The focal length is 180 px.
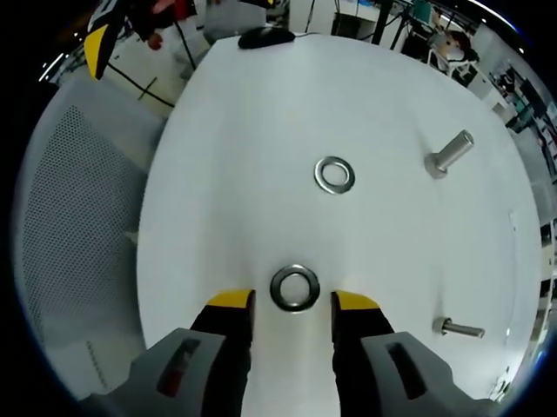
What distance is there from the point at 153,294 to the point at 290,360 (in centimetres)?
12.2

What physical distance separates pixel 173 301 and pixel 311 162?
0.531 ft

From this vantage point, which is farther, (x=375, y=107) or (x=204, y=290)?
(x=375, y=107)

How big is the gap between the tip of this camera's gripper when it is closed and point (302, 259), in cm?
3.0

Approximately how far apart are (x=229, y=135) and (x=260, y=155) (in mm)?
41

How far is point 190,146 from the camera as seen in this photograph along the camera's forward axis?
0.516 ft

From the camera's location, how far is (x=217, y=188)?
0.470 ft

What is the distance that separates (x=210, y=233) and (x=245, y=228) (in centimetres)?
2.9

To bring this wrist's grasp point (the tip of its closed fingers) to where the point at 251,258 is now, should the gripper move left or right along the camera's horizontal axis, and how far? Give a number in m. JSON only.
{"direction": "left", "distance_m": 0.028}

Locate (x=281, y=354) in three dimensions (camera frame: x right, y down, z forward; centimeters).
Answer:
(-0.3, 10.4, 10.6)

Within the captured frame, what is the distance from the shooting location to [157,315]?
4.34 inches

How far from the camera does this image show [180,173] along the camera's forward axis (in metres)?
0.148

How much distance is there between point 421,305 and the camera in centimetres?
11.5

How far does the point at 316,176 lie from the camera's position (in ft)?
0.480

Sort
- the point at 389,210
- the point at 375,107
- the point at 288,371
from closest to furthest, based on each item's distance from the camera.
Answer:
the point at 288,371 → the point at 389,210 → the point at 375,107

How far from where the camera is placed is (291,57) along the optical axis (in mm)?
212

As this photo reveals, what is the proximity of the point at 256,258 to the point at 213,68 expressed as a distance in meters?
0.284

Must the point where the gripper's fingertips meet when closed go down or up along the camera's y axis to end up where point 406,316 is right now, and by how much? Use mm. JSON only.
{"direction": "down", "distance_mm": 26}

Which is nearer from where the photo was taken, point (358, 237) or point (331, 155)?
point (358, 237)

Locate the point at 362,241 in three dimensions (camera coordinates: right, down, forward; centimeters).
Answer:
(5.9, 2.2, 13.2)

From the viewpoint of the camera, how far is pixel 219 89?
185 millimetres

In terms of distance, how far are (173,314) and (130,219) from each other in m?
0.100

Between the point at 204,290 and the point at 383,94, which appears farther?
the point at 383,94

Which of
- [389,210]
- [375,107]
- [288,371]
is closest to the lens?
[288,371]

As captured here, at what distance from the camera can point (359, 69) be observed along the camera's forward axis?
208 mm

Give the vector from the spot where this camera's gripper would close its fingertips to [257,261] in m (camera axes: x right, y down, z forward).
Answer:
(-0.024, -0.027, 0.002)

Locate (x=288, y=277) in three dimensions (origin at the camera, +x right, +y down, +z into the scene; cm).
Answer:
(0.2, 4.5, 12.4)
